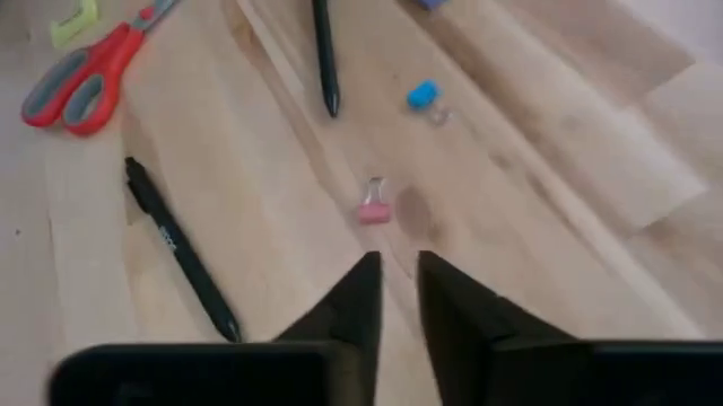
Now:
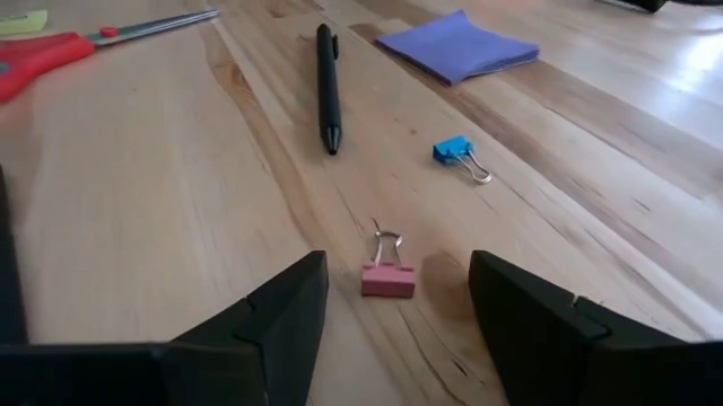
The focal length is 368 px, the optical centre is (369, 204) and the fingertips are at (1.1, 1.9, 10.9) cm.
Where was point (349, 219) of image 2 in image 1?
[349, 171]
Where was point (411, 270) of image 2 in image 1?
[388, 205]
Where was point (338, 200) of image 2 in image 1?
[342, 155]
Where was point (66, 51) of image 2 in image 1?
[128, 45]
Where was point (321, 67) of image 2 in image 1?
[316, 19]
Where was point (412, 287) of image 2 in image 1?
[389, 216]
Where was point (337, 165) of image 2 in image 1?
[339, 122]
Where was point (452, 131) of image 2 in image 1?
[425, 71]
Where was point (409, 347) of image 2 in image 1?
[388, 254]
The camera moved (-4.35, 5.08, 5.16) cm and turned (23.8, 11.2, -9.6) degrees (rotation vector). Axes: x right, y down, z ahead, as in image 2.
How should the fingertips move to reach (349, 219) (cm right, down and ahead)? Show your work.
Same point in image 1: (349, 171)
Lens distortion: small
Corrected for the turn = (349, 171) rotated by (-23.8, -11.2, 9.6) degrees = (264, 320)
Shift in y = 320 − 219 = 101 px
Pixels from centre = 320 − 204 = 116 px
Depth = (focal length × move down − pixels from centre × move ahead) ÷ shift = (368 × 5.08 − 116 × 5.16) ÷ 101 = (1869.44 − 598.56) ÷ 101 = 1270.88 ÷ 101 = 12.6 cm
Right of the camera = (x − centre x) × depth ÷ focal length = (349 − 369) × 12.6 ÷ 368 = -0.7 cm
Down from the camera = (y − centre y) × depth ÷ focal length = (219 − 204) × 12.6 ÷ 368 = 0.5 cm
Offset = (right, down, depth) − fingertips = (-0.7, 0.5, 12.6) − (1.1, 1.9, 10.9) = (-1.8, -1.4, 1.7) cm
Would closing now pinch that exact spot? no
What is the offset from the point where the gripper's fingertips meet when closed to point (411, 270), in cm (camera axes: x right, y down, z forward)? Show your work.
Same point in image 1: (388, 205)
Lens distortion: small
Corrected for the turn = (388, 205) rotated by (-23.8, -11.2, 9.6) degrees = (299, 365)
Shift in x = 299 − 411 = -112 px
Pixels from centre = 299 − 369 = -70 px
Depth = (focal length × move right − pixels from centre × move ahead) ÷ shift = (368 × (-4.35) − (-70) × 5.16) ÷ (-112) = (-1600.8 − (-361.2)) ÷ (-112) = -1239.6 ÷ (-112) = 11.1 cm
Right of the camera = (x − centre x) × depth ÷ focal length = (411 − 369) × 11.1 ÷ 368 = 1.3 cm
Down from the camera = (y − centre y) × depth ÷ focal length = (270 − 204) × 11.1 ÷ 368 = 2.0 cm
Offset = (right, down, depth) − fingertips = (1.3, 2.0, 11.1) − (1.1, 1.9, 10.9) = (0.2, 0.1, 0.2) cm
Would closing now pinch that exact spot? yes
